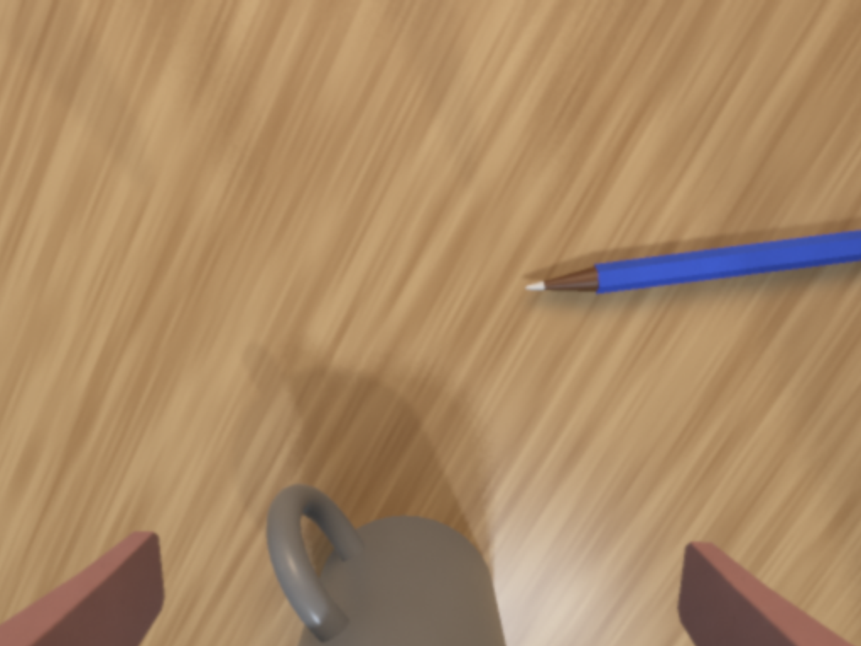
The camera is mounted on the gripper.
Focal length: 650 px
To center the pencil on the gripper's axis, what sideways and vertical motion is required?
right 10.9 cm, then up 5.2 cm
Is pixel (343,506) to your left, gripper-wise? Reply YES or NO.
YES
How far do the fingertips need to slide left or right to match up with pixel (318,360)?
left 3.7 cm
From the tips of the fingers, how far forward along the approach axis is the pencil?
11.5 cm
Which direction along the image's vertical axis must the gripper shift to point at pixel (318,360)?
up
